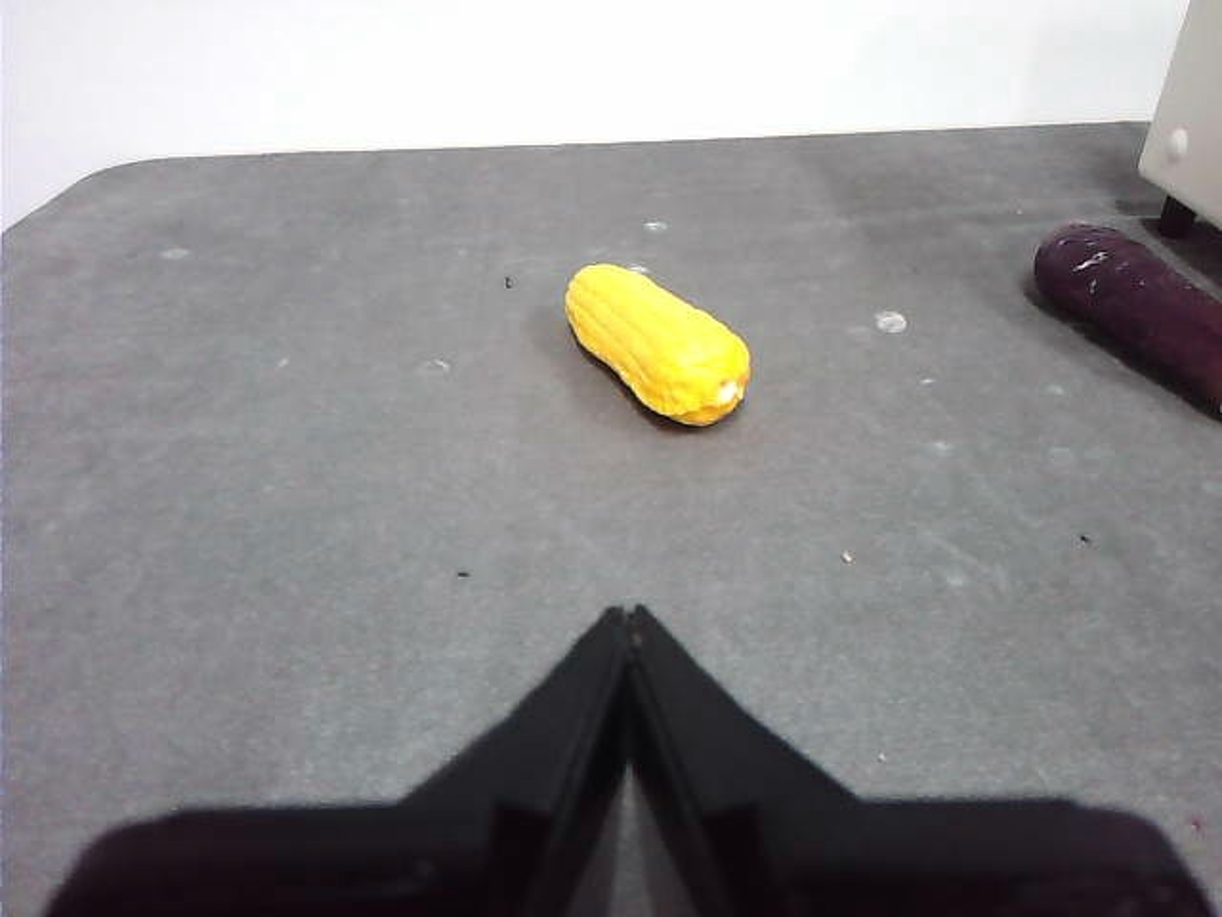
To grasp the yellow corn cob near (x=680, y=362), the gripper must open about 0.046 m.
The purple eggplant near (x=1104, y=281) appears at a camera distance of 0.411 m.
